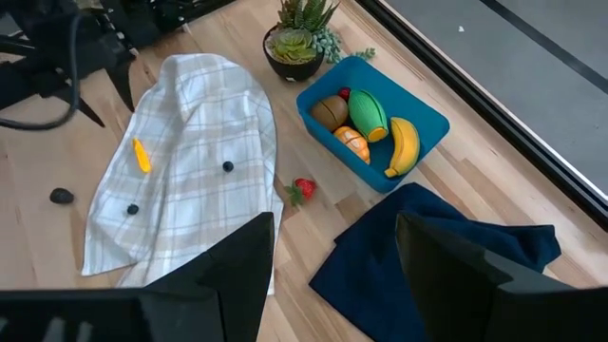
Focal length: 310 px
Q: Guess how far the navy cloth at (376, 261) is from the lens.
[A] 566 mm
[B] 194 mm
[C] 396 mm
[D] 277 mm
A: C
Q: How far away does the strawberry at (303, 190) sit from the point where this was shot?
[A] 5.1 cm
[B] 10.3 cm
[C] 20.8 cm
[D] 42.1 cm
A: D
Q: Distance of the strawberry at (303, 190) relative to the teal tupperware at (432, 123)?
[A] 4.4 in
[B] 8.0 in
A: B
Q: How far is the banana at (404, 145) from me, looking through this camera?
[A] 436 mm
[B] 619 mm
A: A
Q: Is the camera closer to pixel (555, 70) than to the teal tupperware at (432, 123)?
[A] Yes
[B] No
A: B
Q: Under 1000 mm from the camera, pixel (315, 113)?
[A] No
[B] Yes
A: B
